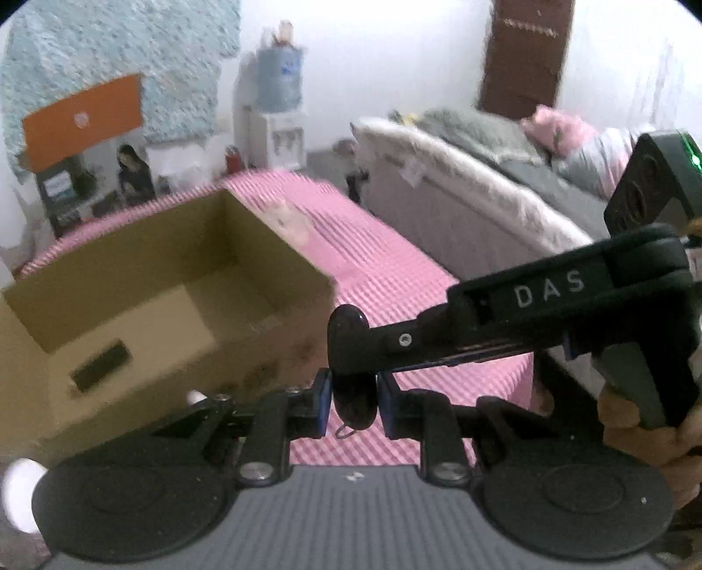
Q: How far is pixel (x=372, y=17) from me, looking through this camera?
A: about 152.8 centimetres
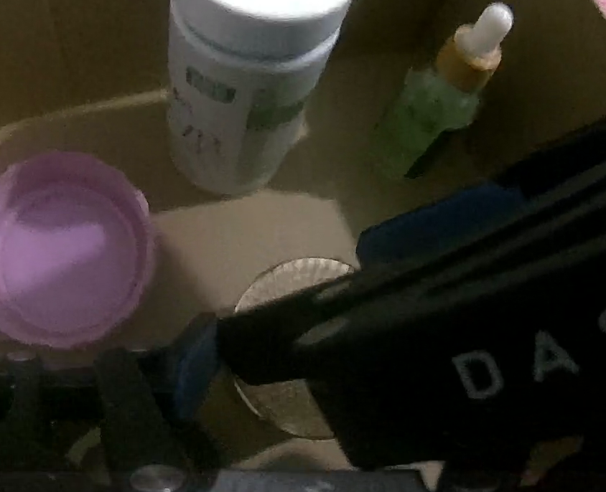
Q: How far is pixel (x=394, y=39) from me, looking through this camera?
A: about 24.7 centimetres
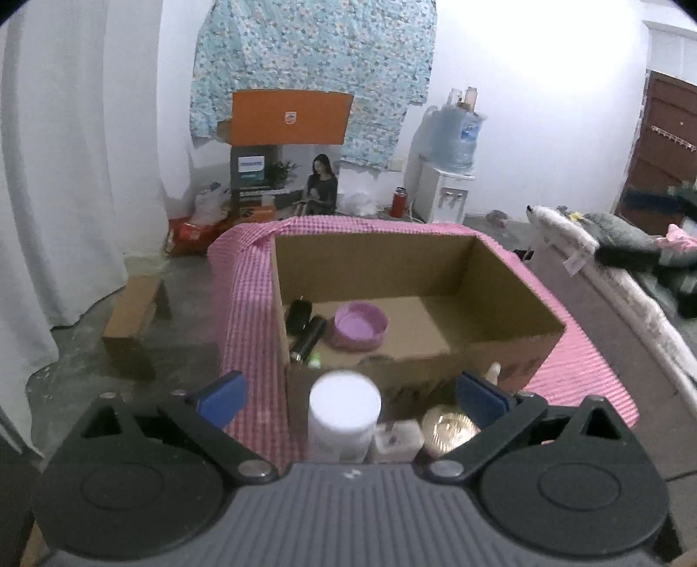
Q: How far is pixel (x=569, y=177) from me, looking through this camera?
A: about 205.1 centimetres
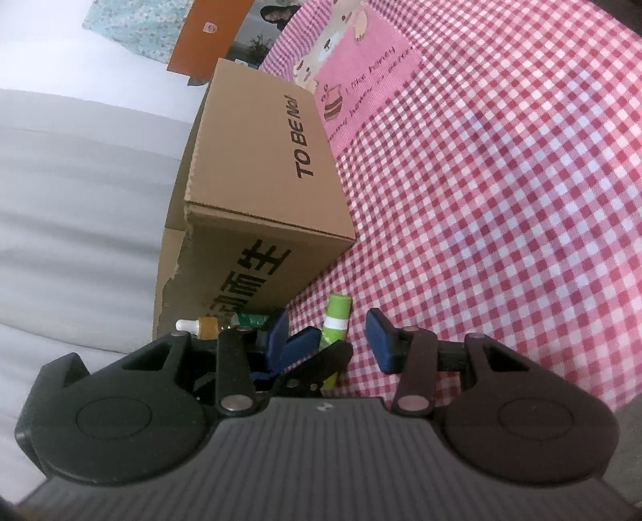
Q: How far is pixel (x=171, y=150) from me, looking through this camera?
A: about 143.4 centimetres
